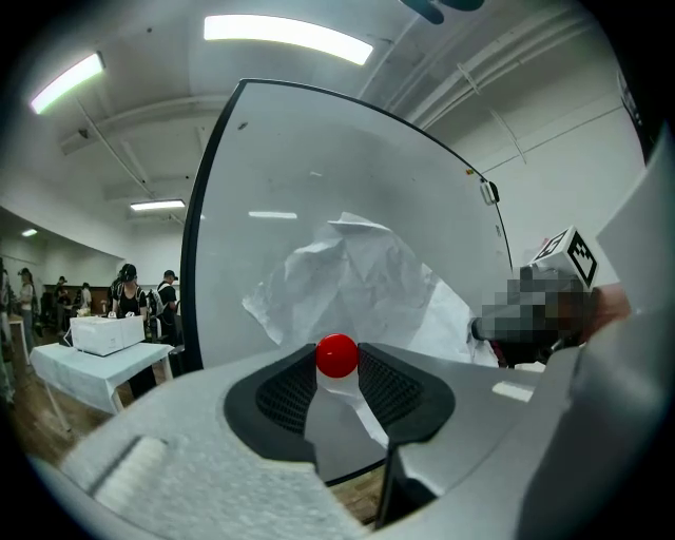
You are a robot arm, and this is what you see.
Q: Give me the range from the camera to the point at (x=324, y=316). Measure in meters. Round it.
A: I'd estimate 0.21 m.
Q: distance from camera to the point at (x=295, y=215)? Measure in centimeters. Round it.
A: I'd say 22 cm.
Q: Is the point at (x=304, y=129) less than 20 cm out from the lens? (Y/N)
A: N
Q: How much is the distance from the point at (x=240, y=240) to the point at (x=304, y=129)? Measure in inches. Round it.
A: roughly 10 in
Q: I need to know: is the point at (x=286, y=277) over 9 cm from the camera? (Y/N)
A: Y
